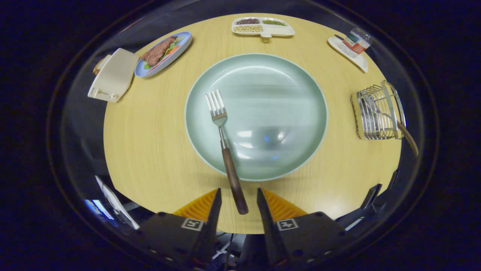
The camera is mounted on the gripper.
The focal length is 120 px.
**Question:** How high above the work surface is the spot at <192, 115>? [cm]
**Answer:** About 2.1 cm.

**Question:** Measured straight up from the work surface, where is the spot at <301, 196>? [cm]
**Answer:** About 0.0 cm.

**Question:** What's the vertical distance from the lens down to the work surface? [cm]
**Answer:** About 16.5 cm.

